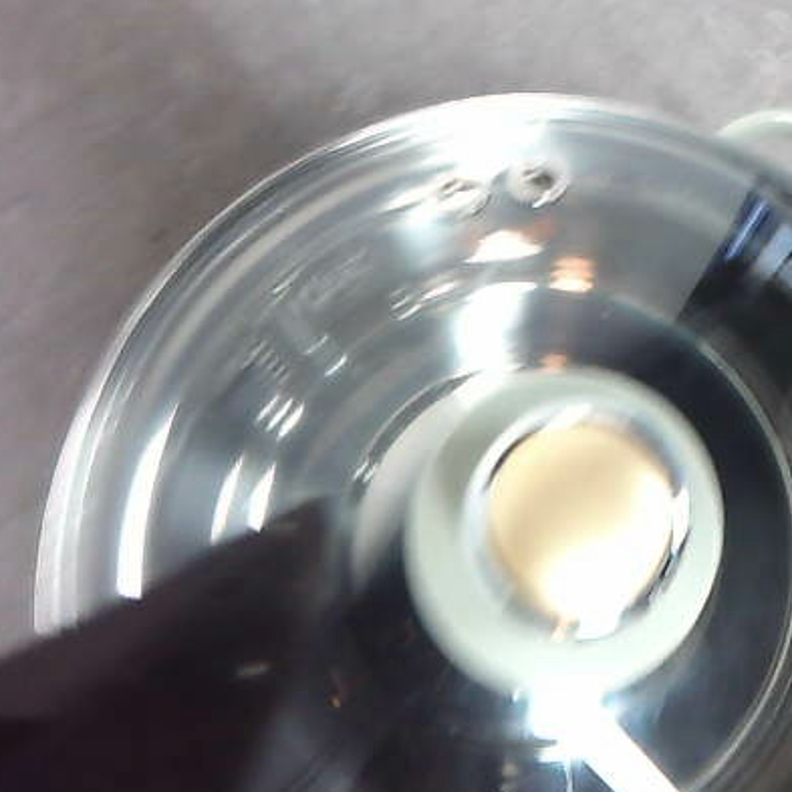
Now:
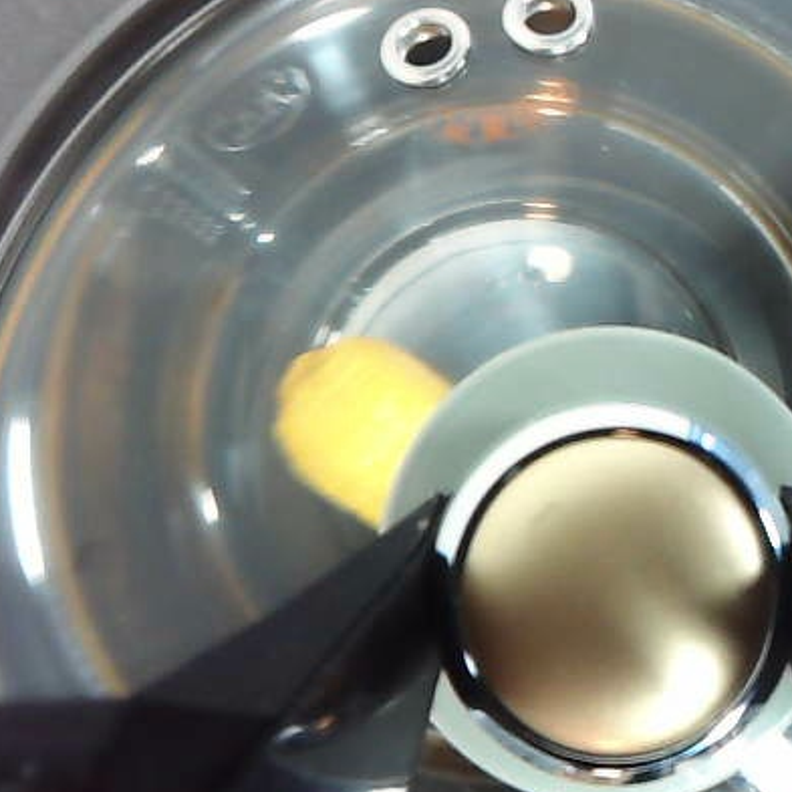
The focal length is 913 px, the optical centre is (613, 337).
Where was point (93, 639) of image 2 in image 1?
hidden
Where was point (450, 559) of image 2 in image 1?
moved
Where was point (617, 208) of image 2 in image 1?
[619, 361]
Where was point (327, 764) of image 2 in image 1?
on the gripper
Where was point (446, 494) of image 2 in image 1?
moved
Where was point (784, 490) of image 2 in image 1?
moved
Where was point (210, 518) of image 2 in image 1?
hidden
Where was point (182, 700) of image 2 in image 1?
on the gripper
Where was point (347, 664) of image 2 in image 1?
on the gripper
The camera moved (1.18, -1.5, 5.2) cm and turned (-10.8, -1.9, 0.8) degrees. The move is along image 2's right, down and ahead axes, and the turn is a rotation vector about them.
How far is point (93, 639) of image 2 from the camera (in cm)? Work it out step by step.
Match in image 1: hidden, so can't triangulate
Depth ≈ 17.9 cm
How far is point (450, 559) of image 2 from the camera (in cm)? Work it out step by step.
Match in image 1: it moved, so can't triangulate
Depth ≈ 10.6 cm
